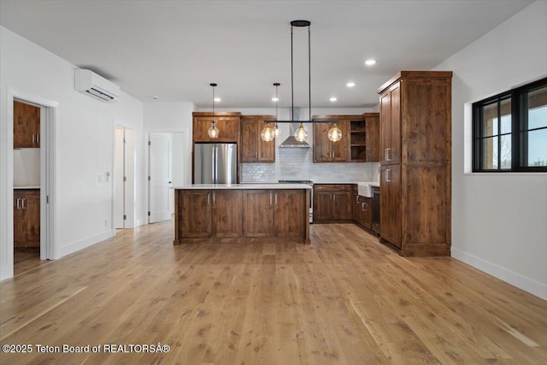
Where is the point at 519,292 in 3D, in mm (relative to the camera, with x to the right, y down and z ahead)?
(2254, 1011, 3115)

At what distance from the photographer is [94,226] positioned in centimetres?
542

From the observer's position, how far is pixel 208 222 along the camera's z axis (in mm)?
5336

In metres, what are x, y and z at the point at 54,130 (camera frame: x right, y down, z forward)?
(-2.86, -0.68, 4.43)

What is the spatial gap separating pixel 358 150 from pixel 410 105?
366 cm

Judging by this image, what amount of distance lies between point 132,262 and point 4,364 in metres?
2.29

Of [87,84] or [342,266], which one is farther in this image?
[87,84]

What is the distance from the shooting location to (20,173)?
511cm

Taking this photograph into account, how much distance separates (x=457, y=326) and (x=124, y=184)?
251 inches

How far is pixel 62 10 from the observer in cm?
324

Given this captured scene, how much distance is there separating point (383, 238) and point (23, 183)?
218 inches

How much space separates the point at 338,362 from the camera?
1.93m

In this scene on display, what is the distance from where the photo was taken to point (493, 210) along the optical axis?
3684 millimetres

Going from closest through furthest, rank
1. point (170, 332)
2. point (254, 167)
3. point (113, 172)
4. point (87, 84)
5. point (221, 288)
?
point (170, 332) < point (221, 288) < point (87, 84) < point (113, 172) < point (254, 167)

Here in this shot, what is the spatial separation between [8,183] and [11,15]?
169 centimetres

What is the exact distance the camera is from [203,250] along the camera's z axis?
4.93 metres

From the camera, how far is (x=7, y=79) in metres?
3.63

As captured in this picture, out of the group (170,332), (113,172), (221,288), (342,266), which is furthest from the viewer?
(113,172)

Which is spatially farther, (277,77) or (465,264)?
(277,77)

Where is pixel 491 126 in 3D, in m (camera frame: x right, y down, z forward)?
(2.52, -0.64, 3.94)

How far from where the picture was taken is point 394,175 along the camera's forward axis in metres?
4.74

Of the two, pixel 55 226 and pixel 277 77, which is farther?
pixel 277 77

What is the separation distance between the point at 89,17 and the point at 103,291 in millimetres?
2677
